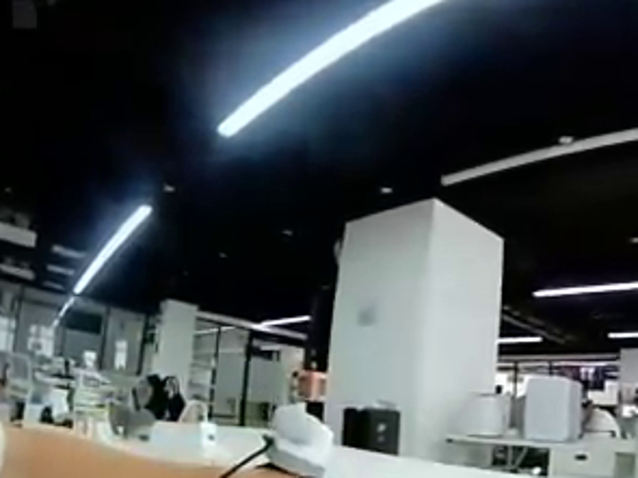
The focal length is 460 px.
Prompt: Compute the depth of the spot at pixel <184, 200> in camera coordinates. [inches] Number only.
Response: 179.8

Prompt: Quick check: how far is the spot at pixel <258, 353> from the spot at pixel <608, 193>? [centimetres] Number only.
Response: 446.9

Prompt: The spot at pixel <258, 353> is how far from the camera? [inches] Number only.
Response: 227.4

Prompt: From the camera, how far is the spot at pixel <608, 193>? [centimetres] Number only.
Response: 315.2

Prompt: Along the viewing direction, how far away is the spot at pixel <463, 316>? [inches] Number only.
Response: 139.2

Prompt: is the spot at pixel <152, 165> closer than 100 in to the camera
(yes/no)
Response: No

